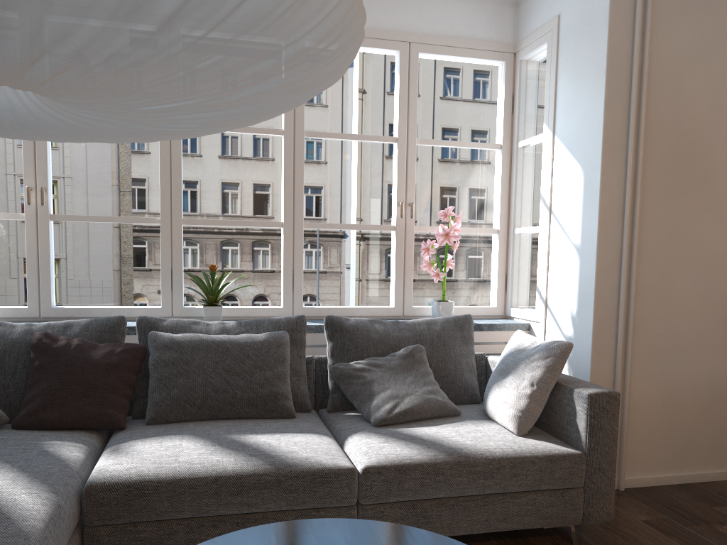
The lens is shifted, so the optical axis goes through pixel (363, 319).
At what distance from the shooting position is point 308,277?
187 ft

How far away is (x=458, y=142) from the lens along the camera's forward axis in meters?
3.90

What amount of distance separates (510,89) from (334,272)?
52.9 metres

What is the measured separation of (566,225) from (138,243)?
57893 millimetres

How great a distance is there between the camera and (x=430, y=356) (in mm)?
3226

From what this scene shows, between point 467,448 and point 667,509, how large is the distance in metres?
1.23

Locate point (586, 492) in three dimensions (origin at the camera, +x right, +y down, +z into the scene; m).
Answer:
(0.92, 0.71, 2.59)

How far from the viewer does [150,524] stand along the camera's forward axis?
217cm

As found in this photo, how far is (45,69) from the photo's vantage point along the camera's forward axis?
3.16 ft

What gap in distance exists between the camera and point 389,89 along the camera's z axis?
5254 centimetres

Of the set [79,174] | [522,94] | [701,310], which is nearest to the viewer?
[701,310]

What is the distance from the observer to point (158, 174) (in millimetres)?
56429

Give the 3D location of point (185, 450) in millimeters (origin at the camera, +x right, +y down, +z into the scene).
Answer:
(-675, 499, 2384)

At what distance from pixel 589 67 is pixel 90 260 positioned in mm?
58215

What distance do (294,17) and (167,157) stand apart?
8.93 feet

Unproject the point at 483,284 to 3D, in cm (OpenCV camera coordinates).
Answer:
(1002, -296, 5228)

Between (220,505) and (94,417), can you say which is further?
(94,417)

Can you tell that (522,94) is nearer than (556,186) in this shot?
No

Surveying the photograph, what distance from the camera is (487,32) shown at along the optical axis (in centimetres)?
387

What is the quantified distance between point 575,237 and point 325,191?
5435 cm

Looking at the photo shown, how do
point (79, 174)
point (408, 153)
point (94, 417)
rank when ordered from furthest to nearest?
point (79, 174)
point (408, 153)
point (94, 417)

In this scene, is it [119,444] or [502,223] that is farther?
[502,223]

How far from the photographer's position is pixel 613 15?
3030 mm
